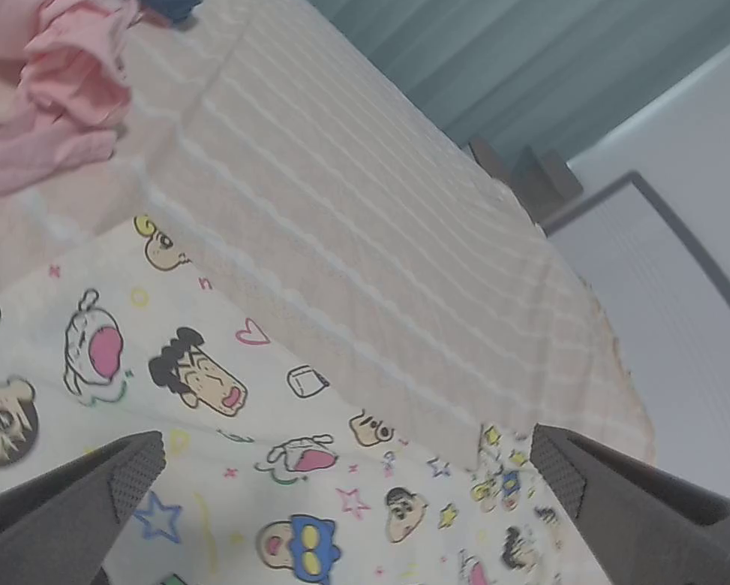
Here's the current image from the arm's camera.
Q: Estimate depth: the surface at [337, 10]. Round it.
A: About 112 centimeters.
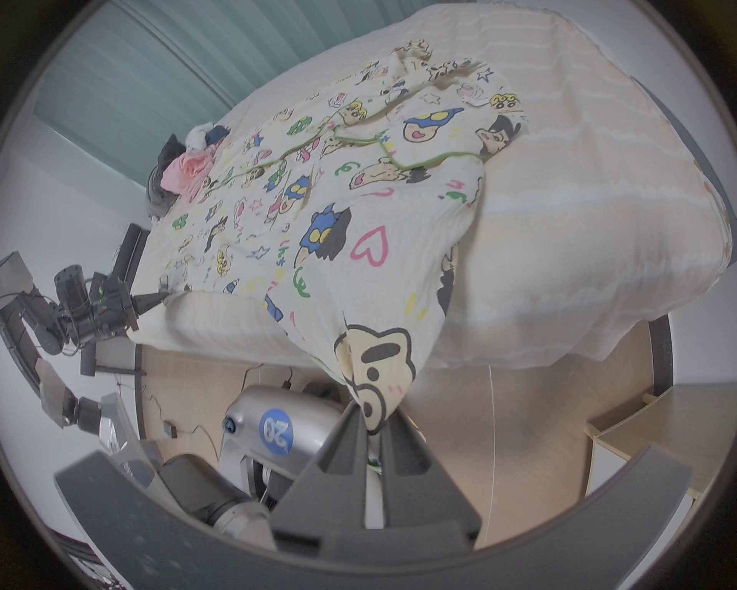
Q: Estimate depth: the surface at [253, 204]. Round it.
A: About 23 centimeters.
